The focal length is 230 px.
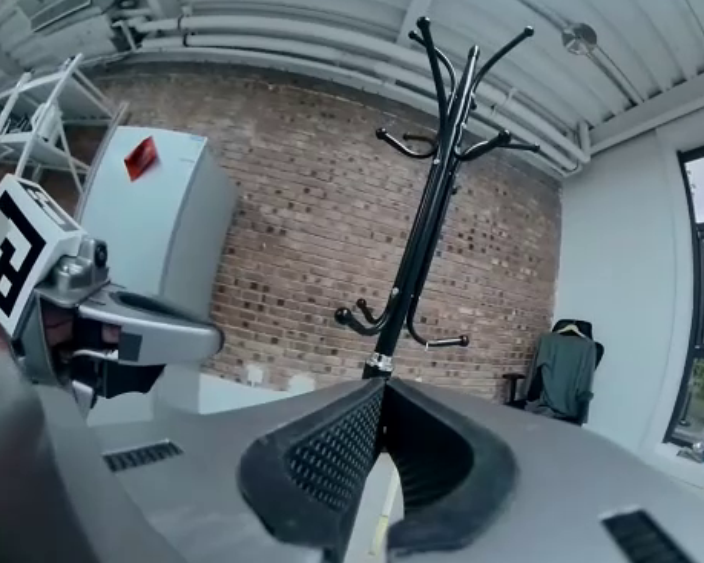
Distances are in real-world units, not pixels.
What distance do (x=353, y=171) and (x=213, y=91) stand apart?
3.976 ft

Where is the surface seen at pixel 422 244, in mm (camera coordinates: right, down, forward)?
(116, -60, 365)

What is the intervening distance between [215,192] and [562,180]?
2.813m

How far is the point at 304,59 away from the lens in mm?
1159

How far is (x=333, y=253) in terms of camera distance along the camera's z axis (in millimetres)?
1392

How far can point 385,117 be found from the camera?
54.68 inches

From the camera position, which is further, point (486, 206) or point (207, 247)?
point (486, 206)

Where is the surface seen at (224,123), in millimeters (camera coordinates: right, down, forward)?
(-889, -1020, 1278)

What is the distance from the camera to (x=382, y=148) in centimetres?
139.5

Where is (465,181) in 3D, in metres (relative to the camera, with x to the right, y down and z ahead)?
(0.821, -0.731, 1.464)

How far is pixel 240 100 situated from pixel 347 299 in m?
1.550

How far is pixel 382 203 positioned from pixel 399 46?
1011mm

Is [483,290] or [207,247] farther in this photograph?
[483,290]

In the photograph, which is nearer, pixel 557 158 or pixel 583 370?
pixel 583 370

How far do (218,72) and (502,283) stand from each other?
8.808ft

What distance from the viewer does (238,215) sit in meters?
1.324

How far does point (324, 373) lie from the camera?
4.655ft

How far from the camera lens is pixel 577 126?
118.5 centimetres

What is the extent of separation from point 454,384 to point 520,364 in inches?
25.57

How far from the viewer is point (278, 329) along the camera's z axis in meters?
1.379

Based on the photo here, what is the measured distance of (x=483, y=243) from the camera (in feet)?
4.898
